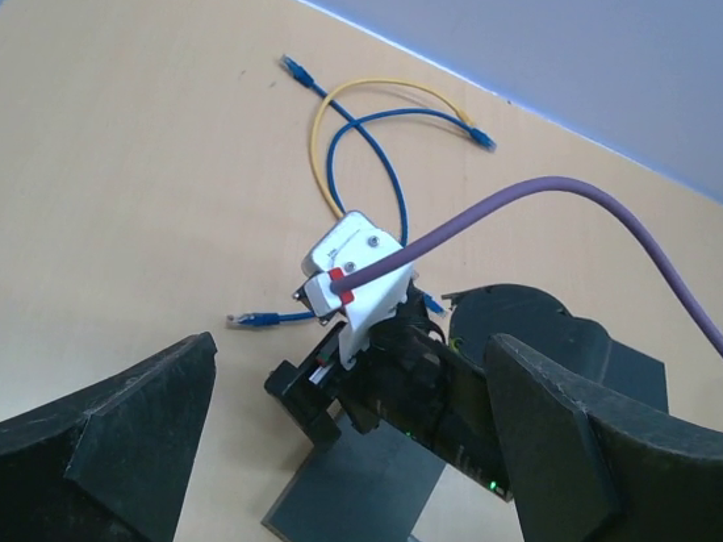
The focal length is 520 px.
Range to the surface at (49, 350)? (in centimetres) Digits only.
37.1
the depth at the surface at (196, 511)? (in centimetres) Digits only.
36.4
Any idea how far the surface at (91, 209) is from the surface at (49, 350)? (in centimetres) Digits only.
12.1
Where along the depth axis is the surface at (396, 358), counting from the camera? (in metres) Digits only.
0.294
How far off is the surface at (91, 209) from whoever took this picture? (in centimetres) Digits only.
42.6
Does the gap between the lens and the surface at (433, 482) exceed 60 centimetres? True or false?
false
